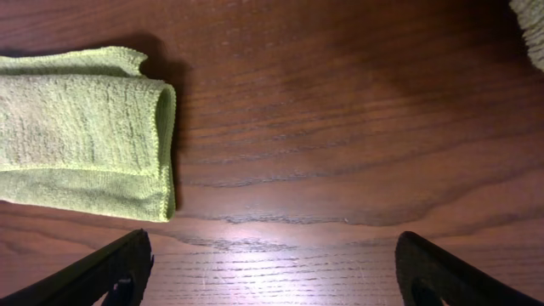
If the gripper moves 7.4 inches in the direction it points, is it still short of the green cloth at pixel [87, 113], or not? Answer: No.
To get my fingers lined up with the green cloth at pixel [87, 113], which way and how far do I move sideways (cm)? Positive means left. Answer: +12.5
